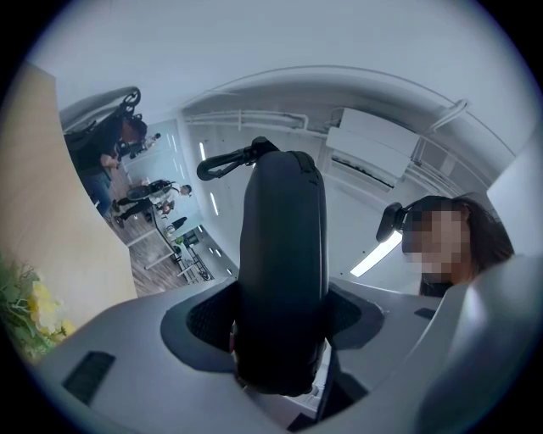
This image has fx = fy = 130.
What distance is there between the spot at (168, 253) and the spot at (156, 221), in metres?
Estimated: 0.73 m.

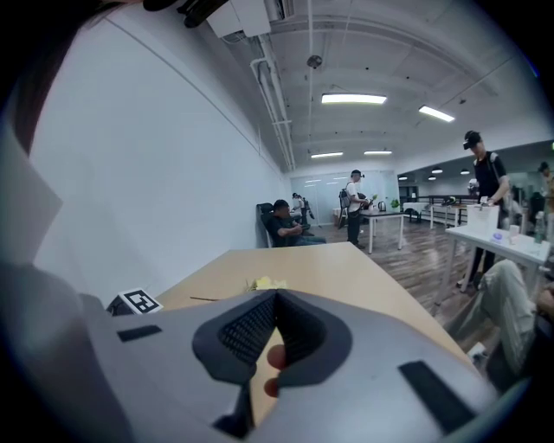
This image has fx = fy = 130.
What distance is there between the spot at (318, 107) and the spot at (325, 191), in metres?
Estimated: 2.97 m.

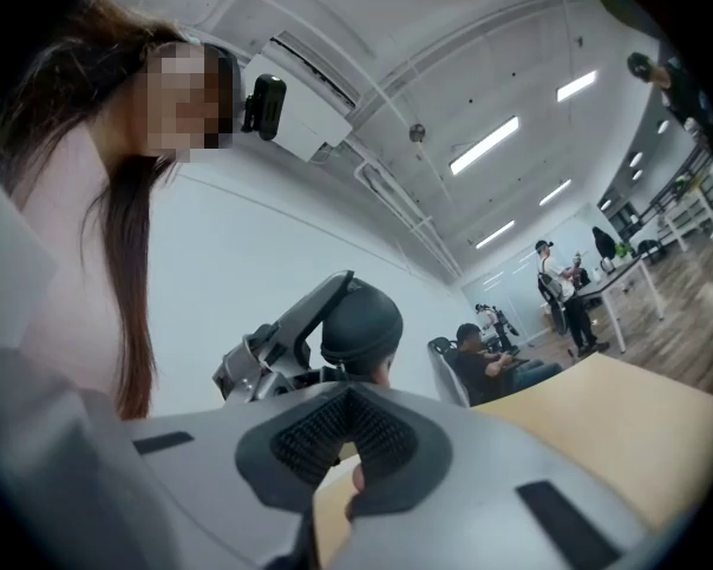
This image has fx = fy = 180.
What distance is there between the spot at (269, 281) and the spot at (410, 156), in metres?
Estimated: 2.84 m.

